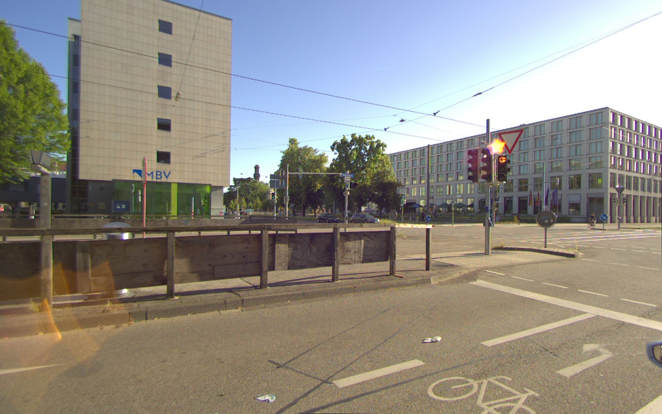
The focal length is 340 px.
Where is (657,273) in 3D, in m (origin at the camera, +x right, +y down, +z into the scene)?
(8.00, 1.51, 8.39)

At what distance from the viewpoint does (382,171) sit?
58723 mm

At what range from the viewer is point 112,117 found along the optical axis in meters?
33.5

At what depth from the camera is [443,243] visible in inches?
588

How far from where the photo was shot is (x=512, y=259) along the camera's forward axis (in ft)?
32.9

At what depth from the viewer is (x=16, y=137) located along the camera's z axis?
26073 millimetres

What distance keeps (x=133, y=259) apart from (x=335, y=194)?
221 feet

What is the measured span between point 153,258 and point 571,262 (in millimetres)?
10677

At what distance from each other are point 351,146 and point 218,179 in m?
32.2

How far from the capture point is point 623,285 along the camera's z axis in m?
6.95

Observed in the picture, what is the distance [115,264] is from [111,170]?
34.6 metres

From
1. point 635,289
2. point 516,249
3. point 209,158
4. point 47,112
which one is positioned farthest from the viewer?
point 209,158

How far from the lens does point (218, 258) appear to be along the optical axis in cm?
542

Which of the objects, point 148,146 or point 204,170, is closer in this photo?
point 148,146

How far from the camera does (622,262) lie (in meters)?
10.0

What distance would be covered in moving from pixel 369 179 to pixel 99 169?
4130 cm

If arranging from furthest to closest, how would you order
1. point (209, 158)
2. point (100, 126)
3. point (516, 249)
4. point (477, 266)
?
point (209, 158) > point (100, 126) > point (516, 249) > point (477, 266)

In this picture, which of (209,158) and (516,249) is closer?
(516,249)

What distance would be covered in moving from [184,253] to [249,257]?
1.02 m

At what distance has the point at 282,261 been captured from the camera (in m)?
5.94

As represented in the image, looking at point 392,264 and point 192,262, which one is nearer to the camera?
point 192,262

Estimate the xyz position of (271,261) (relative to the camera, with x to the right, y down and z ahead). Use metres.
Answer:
(-1.07, 0.86, 5.88)

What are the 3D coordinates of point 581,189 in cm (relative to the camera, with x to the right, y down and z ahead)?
(5340, -409, 7321)
